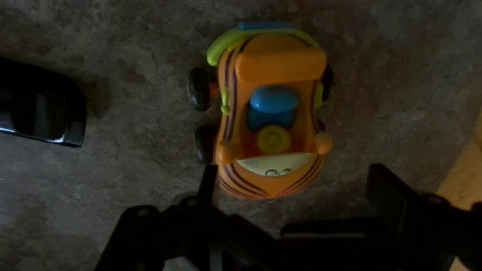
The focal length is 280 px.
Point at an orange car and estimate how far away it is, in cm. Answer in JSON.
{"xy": [268, 144], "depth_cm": 15.5}
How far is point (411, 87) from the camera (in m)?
0.227
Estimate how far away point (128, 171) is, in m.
0.220
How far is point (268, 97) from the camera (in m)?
0.146
